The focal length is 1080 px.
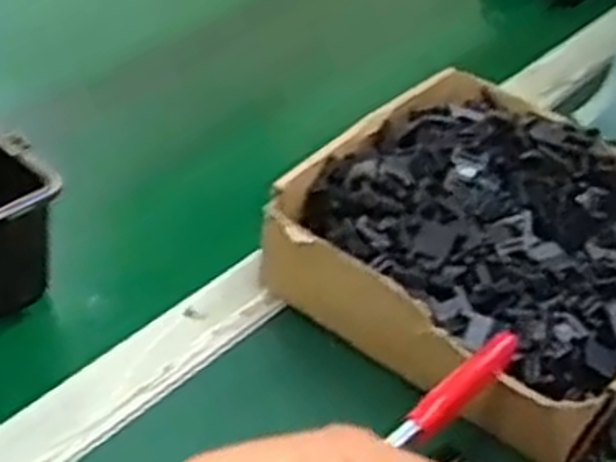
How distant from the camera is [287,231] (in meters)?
0.57

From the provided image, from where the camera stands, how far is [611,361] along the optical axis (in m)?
0.57

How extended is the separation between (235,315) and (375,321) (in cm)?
8.8

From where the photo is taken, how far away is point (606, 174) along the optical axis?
680 mm

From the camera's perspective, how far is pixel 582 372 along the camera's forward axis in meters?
0.56

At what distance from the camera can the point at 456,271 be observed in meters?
0.57

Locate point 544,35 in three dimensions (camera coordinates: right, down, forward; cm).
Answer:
(22.1, -18.3, 102.6)

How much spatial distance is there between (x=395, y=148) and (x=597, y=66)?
0.701ft

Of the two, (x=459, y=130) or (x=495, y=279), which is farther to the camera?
(x=459, y=130)

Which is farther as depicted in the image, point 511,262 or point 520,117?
point 520,117

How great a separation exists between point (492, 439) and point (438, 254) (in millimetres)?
100

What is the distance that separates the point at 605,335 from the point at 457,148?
5.35 inches

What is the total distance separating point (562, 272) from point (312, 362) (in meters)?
0.14

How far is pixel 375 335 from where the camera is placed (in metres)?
0.57

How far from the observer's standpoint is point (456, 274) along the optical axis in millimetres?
573

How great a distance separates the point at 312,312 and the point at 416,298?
0.234ft

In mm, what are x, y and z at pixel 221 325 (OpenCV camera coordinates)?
(-48, 53, 604)

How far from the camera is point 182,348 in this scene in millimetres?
583

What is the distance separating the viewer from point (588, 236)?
63.5 cm

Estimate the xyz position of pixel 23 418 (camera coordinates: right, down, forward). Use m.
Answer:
(-0.149, 0.098, 0.556)
